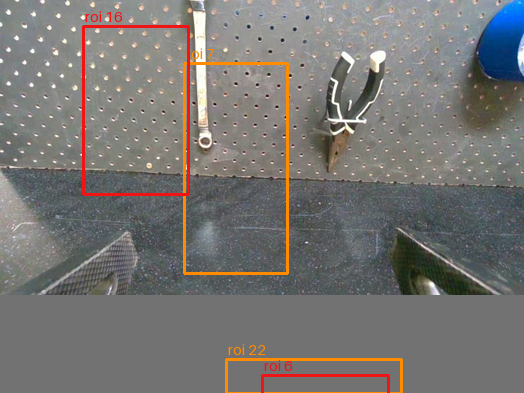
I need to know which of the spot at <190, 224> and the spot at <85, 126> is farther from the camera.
Farther: the spot at <85, 126>
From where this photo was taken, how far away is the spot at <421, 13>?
That's 295mm.
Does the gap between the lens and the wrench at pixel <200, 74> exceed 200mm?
yes
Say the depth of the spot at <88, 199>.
326mm from the camera.
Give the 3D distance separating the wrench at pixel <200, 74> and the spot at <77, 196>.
My estimate is 216mm.
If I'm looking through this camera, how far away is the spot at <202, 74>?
Depth: 318mm.
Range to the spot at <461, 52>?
311mm or so.
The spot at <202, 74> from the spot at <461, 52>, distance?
About 309mm apart.
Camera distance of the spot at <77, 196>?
The spot at <77, 196> sits about 329mm away.
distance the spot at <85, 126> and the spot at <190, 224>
Just about 196mm.
